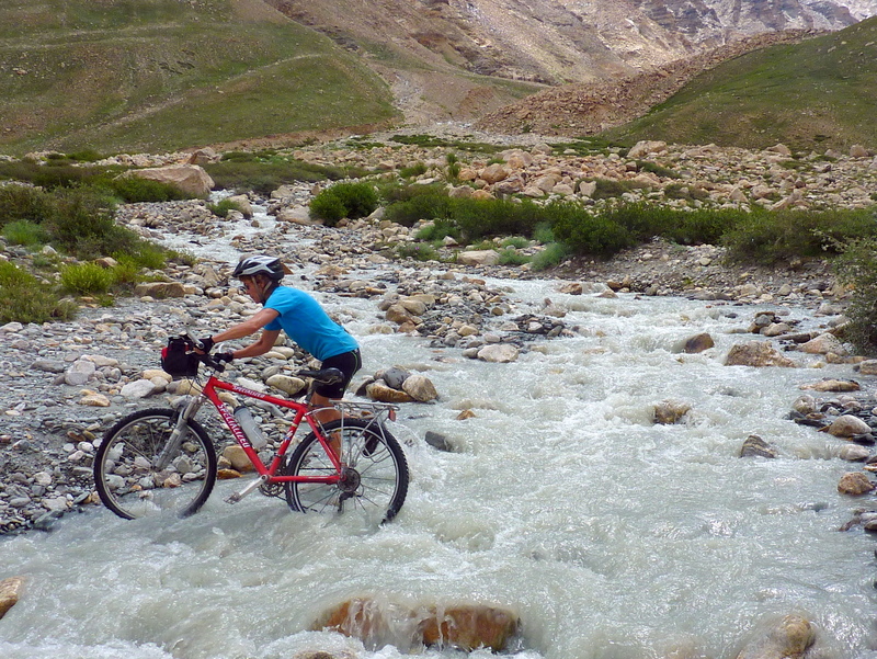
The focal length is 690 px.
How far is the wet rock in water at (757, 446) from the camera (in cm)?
645.7
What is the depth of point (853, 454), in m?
6.141
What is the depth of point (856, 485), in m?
5.523
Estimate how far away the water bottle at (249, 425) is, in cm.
540.6
